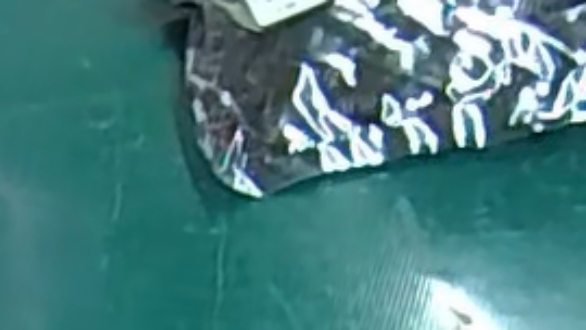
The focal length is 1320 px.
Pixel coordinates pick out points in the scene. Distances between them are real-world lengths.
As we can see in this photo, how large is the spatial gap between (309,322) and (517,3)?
15.9cm

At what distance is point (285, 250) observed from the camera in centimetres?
40.8

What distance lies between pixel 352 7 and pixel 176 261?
0.12 metres

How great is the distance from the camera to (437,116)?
44.4 centimetres

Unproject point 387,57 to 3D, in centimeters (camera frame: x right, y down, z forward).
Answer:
(3.3, -3.7, 45.6)

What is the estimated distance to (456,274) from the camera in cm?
39.3

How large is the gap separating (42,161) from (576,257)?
0.18m

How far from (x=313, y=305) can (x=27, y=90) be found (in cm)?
16.6

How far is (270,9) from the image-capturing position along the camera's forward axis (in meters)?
0.47

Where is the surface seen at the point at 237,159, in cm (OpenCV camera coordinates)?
(-1.8, -0.2, 44.0)

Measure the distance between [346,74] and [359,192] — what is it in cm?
4.6

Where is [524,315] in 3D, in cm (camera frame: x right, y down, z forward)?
(6.6, 4.3, 37.7)

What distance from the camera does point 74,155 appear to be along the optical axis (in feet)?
1.50

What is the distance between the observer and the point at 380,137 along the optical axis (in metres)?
0.44

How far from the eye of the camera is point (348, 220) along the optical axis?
41.7 centimetres

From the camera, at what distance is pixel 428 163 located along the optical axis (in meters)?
0.43

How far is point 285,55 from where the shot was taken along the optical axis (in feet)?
1.51

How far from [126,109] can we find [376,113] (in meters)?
0.09
